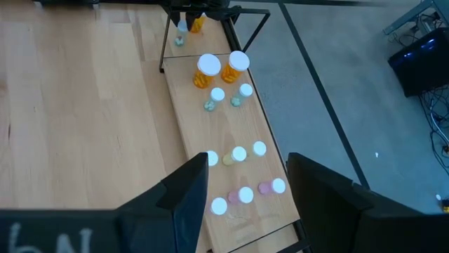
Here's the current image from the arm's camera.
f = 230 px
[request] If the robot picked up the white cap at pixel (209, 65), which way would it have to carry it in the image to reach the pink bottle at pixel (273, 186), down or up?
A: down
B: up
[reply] A
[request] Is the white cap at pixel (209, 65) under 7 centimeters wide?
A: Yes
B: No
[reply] A
